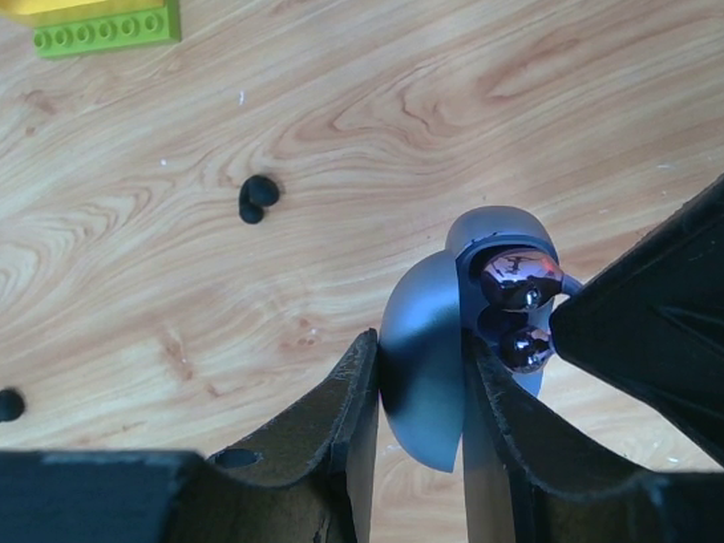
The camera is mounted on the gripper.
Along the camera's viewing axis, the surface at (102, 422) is 40 centimetres out.
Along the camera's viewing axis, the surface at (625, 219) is 26 centimetres out.
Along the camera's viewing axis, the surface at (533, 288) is 13 centimetres out.
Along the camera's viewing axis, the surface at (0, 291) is 42 centimetres out.
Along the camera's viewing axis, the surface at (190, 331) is 36 centimetres out.
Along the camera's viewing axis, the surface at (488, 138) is 28 centimetres out.
